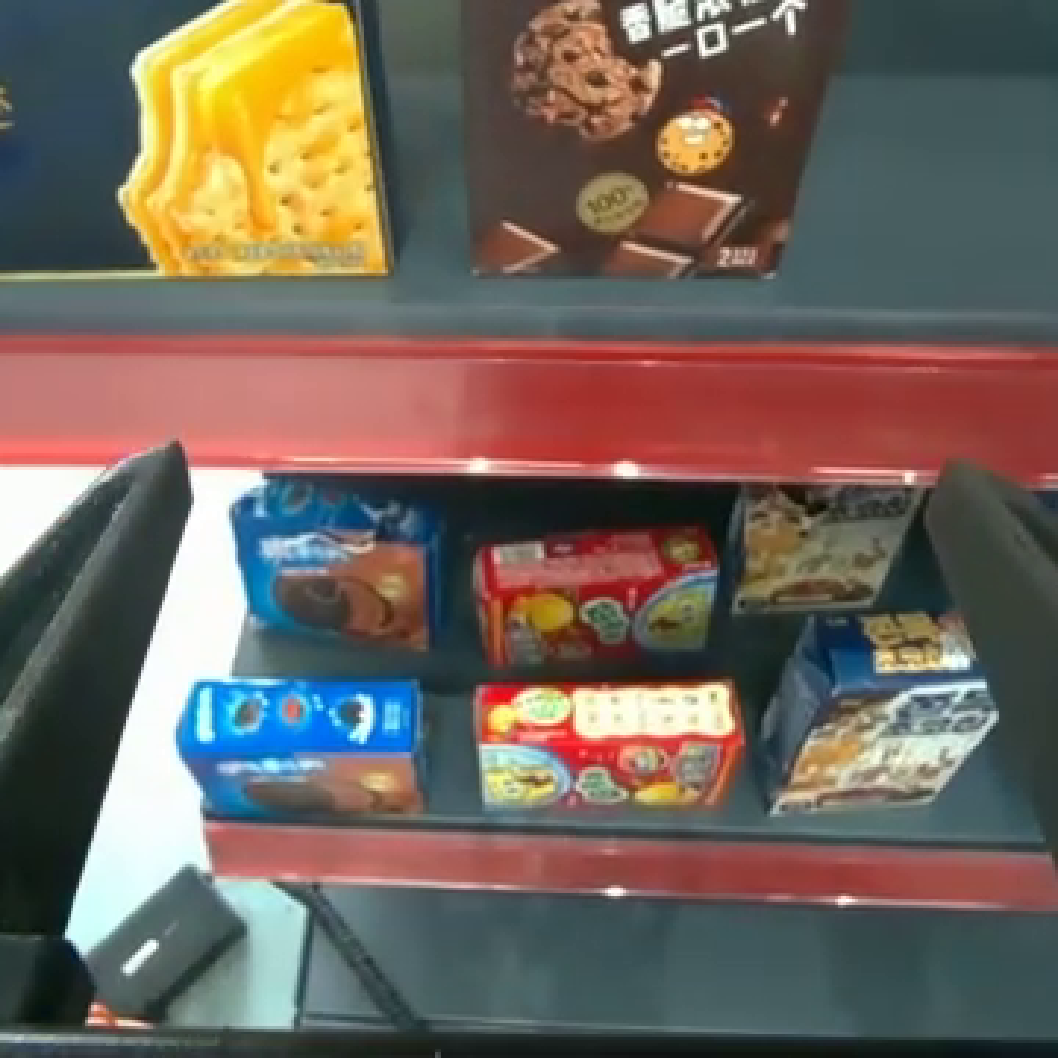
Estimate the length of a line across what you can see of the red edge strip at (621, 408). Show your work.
True size ≈ 3.8 cm
Opposite edges: (620, 475), (623, 343)
Apparent size = sqrt((623 - 620)^2 + (475 - 343)^2) = 132 px
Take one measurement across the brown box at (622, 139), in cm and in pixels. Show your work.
True size ≈ 8.5 cm
Opposite edges: (468, 139), (809, 139)
Apparent size = 809 - 468 = 341 px
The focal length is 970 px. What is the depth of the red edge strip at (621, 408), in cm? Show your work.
Depth = focal length * true size / apparent size = 970 * 3.8 / 132 = 27.9 cm
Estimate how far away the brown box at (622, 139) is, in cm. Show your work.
Depth = focal length * true size / apparent size = 970 * 8.5 / 341 = 24.2 cm
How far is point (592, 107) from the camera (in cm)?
23.4
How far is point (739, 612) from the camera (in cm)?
61.5
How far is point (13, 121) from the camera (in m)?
0.242
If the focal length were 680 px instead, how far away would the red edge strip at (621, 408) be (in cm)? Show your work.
Depth = focal length * true size / apparent size = 680 * 3.8 / 132 = 19.6 cm
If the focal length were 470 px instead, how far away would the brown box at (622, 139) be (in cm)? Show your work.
Depth = focal length * true size / apparent size = 470 * 8.5 / 341 = 11.7 cm
